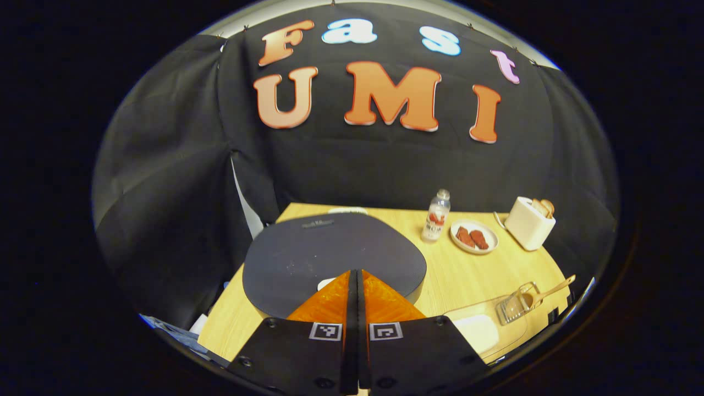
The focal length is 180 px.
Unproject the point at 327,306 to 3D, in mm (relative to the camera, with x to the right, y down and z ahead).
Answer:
(-15, 74, 89)

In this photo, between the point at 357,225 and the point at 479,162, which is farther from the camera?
the point at 479,162

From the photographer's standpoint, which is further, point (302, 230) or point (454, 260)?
point (454, 260)

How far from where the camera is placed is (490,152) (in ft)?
1.82

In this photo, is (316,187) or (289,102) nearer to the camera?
(289,102)

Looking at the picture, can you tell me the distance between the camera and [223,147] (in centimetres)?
66.5

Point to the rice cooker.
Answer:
(330,258)

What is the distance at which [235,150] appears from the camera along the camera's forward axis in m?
0.74

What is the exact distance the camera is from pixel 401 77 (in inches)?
18.66

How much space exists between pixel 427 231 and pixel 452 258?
129 mm

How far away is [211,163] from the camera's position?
23.86 inches

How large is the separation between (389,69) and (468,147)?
0.46 metres

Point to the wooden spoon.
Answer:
[549, 291]

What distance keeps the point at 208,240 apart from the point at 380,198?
2.855 ft

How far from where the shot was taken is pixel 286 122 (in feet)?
2.08

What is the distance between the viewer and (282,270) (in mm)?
190

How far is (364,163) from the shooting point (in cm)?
69.1

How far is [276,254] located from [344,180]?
0.56 m

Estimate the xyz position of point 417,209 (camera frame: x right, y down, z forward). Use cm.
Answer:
(30.0, 5.4, 76.6)
